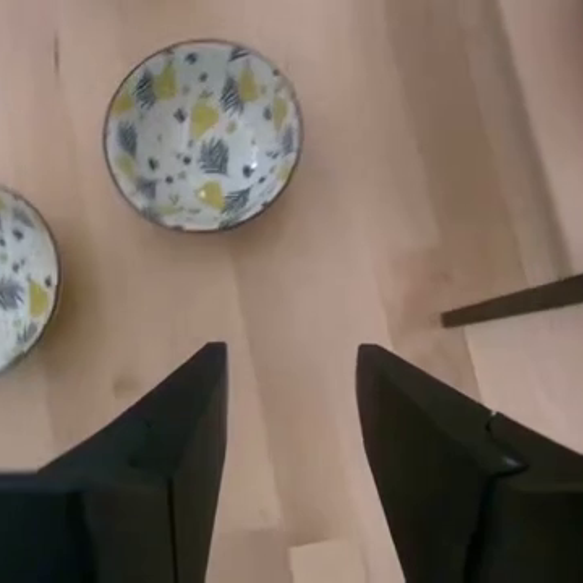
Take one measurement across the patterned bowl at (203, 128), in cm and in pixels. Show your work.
Physical span ≈ 12.0 cm
Edge pixels: (106, 136), (300, 136)
Apparent span = 300 - 106 = 194 px
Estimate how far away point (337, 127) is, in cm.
37.4
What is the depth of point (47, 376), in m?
0.370
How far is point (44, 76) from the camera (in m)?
0.397
